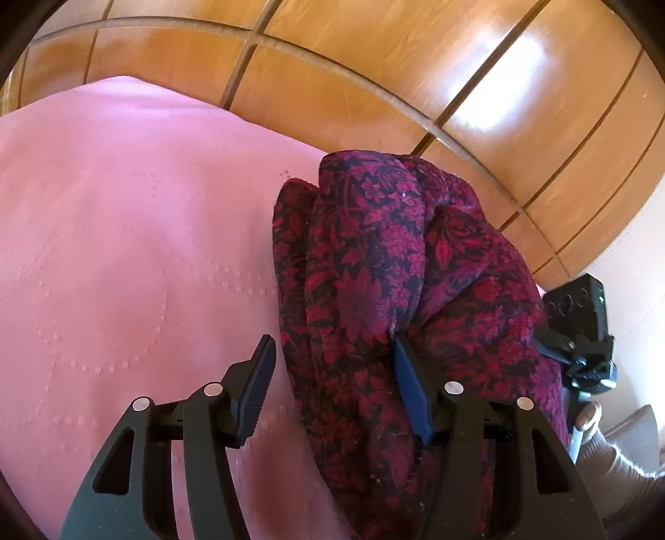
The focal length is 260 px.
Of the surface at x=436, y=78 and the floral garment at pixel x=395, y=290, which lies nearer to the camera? The floral garment at pixel x=395, y=290.
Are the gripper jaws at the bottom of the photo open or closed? The gripper jaws are open, with a wide gap between them.
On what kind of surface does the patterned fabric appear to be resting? The patterned fabric appears to be resting on a pink, stitched cloth covering.
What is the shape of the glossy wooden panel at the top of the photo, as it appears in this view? The wooden panel appears curved and is divided into sections by a grid of lines.
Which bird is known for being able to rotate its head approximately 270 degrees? The owl is known for being able to rotate its head approximately 270 degrees.
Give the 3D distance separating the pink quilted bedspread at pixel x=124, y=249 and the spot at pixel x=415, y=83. Best guess: 494mm.
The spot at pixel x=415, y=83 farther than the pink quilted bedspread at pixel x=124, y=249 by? Roughly 230mm.
